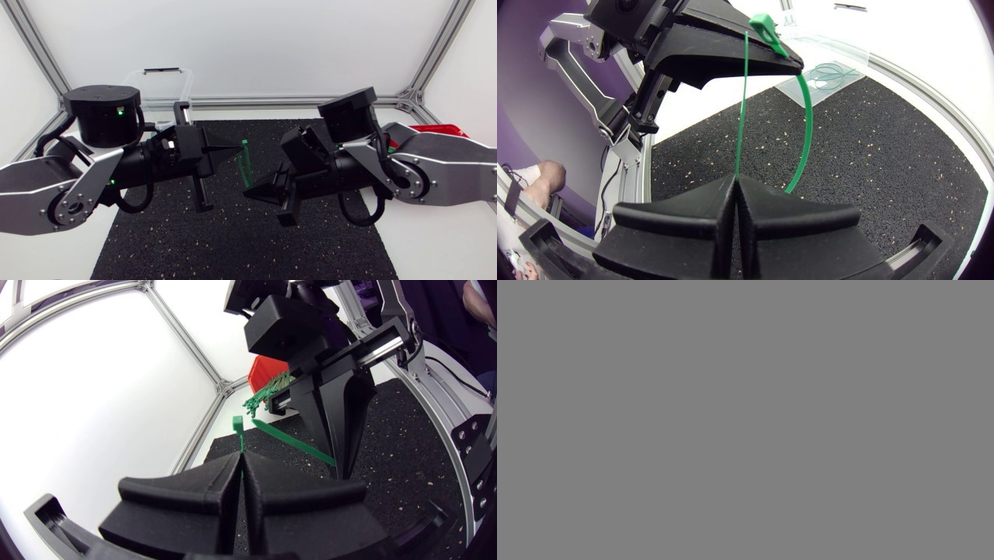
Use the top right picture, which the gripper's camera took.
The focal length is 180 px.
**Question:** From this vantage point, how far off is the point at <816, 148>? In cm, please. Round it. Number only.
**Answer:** 28

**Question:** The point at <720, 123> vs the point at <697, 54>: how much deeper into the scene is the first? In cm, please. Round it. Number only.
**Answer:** 32

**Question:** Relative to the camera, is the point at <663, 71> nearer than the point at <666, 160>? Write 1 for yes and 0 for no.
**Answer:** 1

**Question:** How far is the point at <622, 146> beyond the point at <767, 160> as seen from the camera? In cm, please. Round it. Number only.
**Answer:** 5

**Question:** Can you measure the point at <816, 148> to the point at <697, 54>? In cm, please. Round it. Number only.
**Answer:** 25

